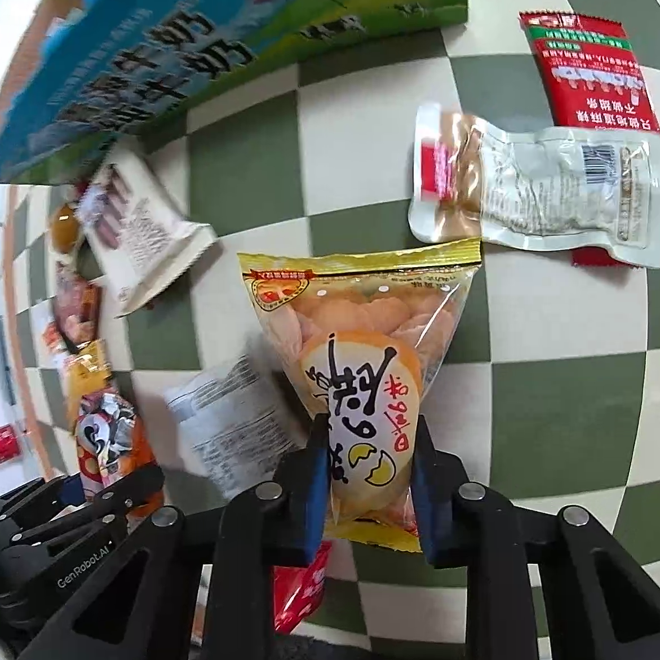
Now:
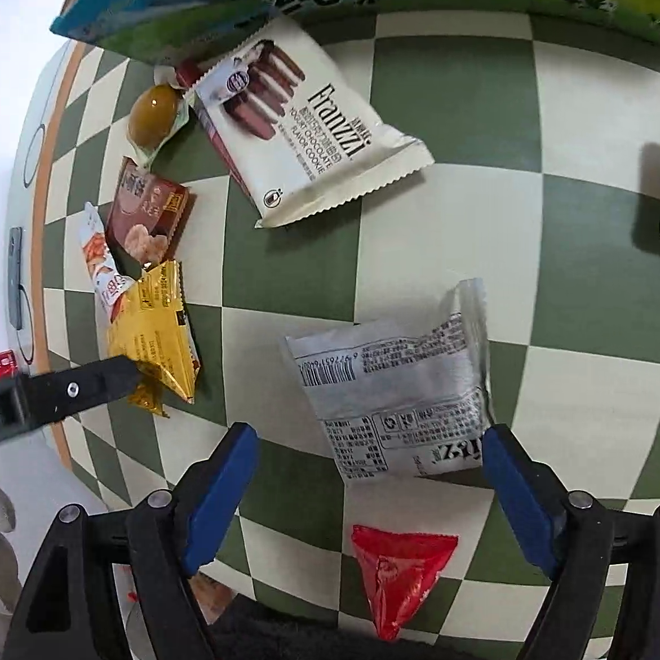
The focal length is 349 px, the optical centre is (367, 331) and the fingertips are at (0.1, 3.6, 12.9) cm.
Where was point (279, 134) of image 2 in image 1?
[121, 244]
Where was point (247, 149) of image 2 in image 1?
[107, 257]
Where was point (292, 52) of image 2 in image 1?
[126, 172]
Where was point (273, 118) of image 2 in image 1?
[117, 231]
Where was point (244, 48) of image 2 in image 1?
[101, 172]
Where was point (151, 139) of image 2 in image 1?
[66, 249]
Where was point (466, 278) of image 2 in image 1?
[254, 325]
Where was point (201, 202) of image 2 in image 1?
[105, 292]
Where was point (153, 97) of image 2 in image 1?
[62, 213]
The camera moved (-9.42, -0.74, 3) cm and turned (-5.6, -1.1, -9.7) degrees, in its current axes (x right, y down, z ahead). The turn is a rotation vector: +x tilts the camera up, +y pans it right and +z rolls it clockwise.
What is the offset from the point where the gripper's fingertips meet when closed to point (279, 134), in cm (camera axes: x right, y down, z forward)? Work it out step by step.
Match in image 1: (121, 244)
Lens distortion: too large to triangulate
Depth by eye ≈ 15.7 cm
Right of the camera ≈ -4.6 cm
Down from the camera ≈ -10.3 cm
Offset = (right, down, depth) − fingertips = (-4.6, -10.3, 15.7) − (0.1, 3.6, 12.9) = (-4.7, -13.9, 2.8) cm
Is that point where the fingertips would close? no
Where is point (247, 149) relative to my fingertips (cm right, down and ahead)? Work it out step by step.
Match in image 1: (107, 257)
Lens distortion: too large to triangulate
Depth by eye ≈ 16.3 cm
Right of the camera ≈ -6.5 cm
Down from the camera ≈ -9.9 cm
Offset = (right, down, depth) − fingertips = (-6.5, -9.9, 16.3) − (0.1, 3.6, 12.9) = (-6.6, -13.5, 3.4) cm
Is that point where the fingertips would close? no
